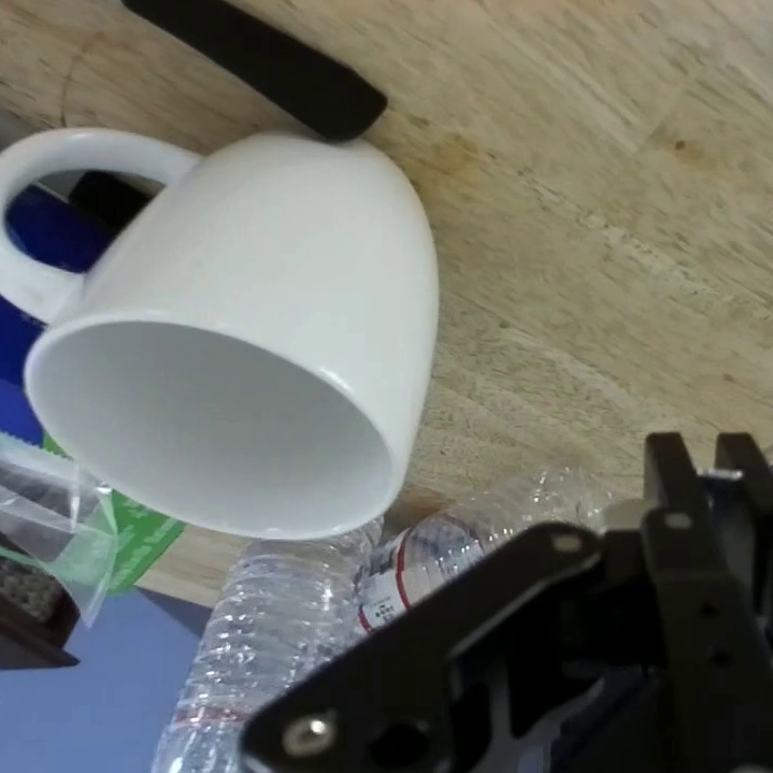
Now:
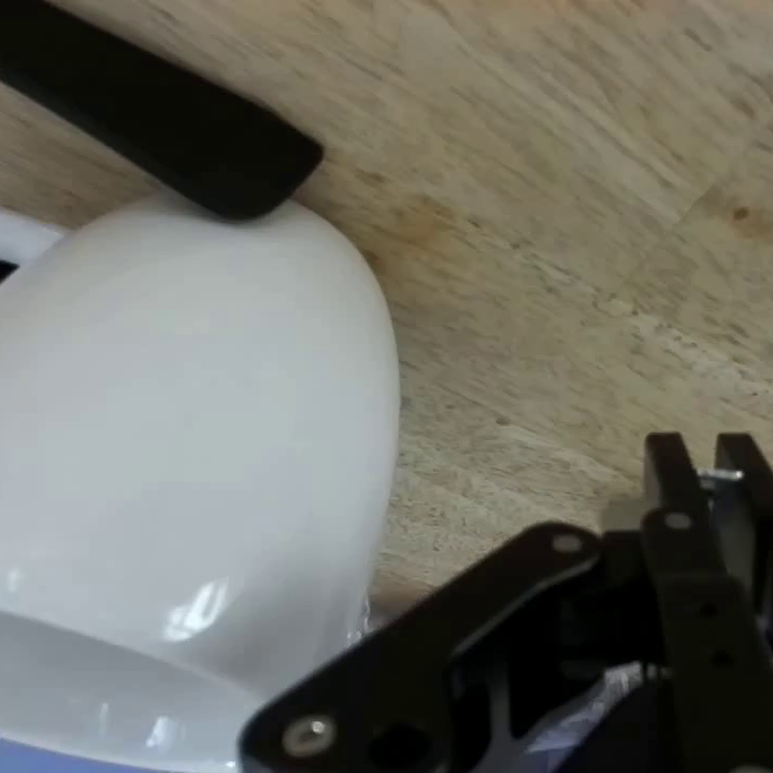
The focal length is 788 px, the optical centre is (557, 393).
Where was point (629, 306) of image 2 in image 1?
[602, 221]
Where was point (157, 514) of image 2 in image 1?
[315, 306]
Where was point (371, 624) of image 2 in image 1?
[383, 534]
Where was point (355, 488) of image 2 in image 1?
[416, 331]
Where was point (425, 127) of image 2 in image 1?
[461, 82]
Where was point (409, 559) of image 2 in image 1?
[419, 465]
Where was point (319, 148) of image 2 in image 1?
[384, 99]
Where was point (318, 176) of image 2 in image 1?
[382, 120]
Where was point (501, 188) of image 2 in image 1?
[512, 128]
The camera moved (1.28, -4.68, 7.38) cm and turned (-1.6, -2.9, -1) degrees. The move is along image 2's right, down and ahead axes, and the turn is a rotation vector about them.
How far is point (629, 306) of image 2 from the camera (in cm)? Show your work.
In image 1: (602, 221)
Lens distortion: small
Without the rotation = (602, 221) rotated by (1.6, 2.9, 1) degrees = (646, 198)
Disparity in y = 198 - 306 = -108 px
Pixels from centre = 198 - 393 = -195 px
Depth = (focal length * move down - pixels from centre * move ahead) / disparity = (788 * (-4.68) - (-195) * 7.38) / (-108) = (-3687.84 - (-1439.1)) / (-108) = -2248.74 / (-108) = 20.8 cm
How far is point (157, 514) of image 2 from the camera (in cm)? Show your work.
In image 1: (315, 306)
Lens distortion: small
Without the rotation = (315, 306) rotated by (1.6, 2.9, 1) degrees = (359, 281)
Disparity in y = 281 - 514 = -233 px
Pixels from centre = 281 - 393 = -112 px
Depth = (focal length * move down - pixels from centre * move ahead) / disparity = (788 * (-4.68) - (-112) * 7.38) / (-233) = (-3687.84 - (-826.56)) / (-233) = -2861.28 / (-233) = 12.3 cm
